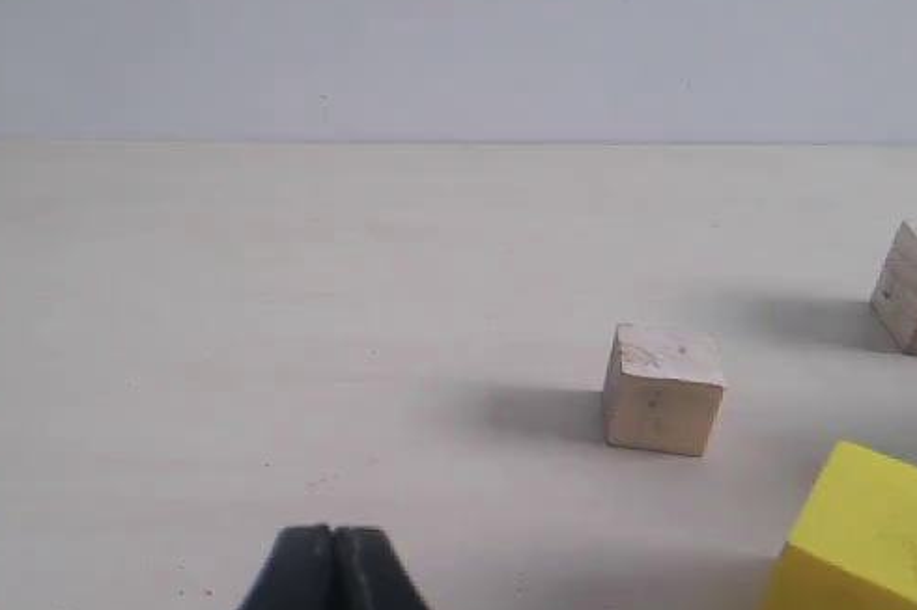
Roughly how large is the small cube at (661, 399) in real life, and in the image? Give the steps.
True size ≈ 5.3 cm
Opposite edges: (655, 451), (671, 329)
Size in pixels = √((671 - 655)² + (451 - 329)²) = 123 px
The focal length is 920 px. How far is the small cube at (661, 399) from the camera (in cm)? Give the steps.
Depth = focal length · true size / size in pixels = 920 · 5.3 / 123 = 39.6 cm
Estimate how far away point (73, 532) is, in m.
0.36
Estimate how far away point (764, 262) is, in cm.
52.0
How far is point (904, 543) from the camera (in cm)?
27.3
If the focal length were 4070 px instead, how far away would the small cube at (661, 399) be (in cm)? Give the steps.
Depth = focal length · true size / size in pixels = 4070 · 5.3 / 123 = 175.4 cm
